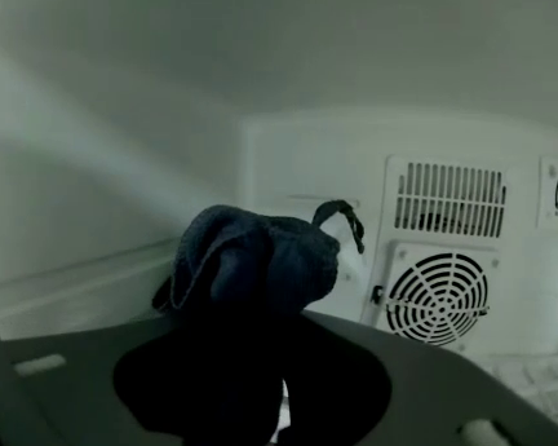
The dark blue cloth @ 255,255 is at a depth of 87 mm.
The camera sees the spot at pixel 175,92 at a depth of 85 mm.
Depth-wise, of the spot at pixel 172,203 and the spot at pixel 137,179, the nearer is the spot at pixel 137,179.
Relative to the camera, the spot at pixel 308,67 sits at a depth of 84 mm.
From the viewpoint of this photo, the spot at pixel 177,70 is 74 mm away.
